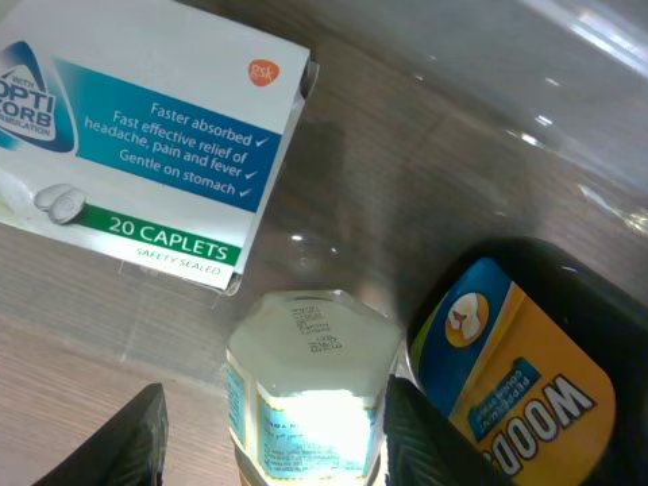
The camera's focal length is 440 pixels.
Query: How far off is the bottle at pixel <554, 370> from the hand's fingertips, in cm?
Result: 5.7 cm
